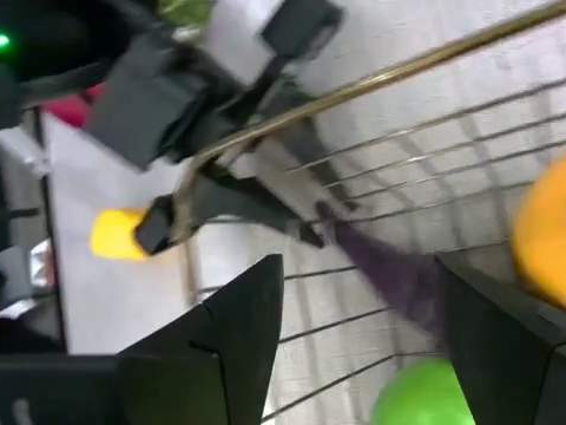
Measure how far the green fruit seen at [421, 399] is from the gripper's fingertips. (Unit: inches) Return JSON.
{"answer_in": 3.2}
